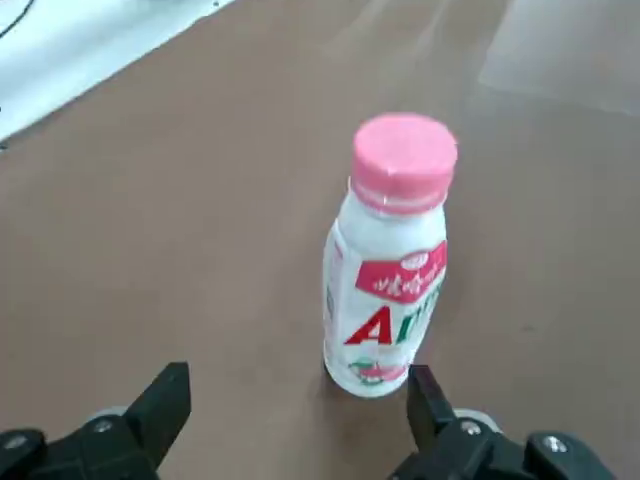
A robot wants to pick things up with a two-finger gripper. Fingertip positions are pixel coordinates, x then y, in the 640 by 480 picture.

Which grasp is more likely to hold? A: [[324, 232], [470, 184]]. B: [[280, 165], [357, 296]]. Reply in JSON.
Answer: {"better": "A", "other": "misses"}

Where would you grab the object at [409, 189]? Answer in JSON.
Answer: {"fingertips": [[321, 205], [467, 227]]}

